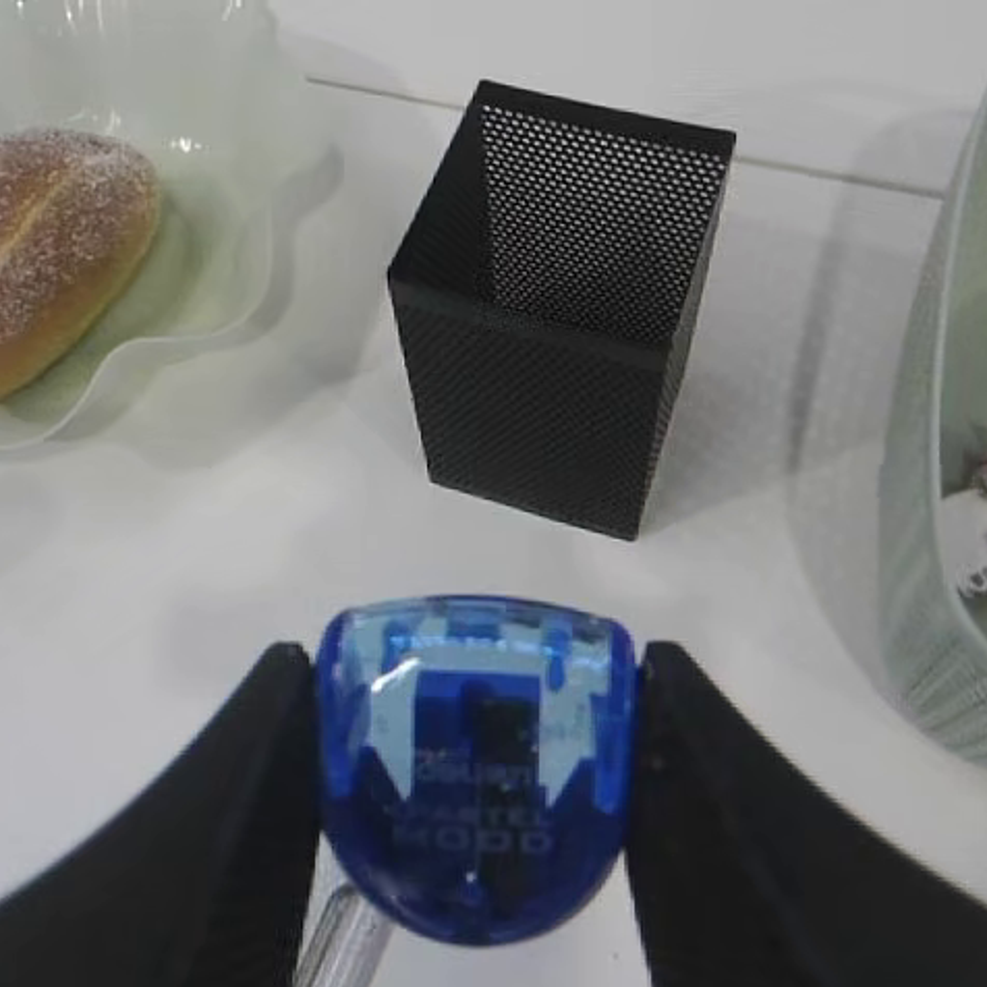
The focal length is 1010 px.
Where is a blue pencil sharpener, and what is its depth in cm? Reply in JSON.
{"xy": [477, 768], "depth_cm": 10.8}
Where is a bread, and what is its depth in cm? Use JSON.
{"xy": [13, 258], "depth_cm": 32.5}
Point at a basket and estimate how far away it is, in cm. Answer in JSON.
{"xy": [969, 438], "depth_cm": 33.2}
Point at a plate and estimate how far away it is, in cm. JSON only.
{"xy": [245, 125], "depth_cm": 38.8}
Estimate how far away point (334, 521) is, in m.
0.339
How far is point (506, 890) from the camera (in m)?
0.108
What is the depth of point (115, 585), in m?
0.333
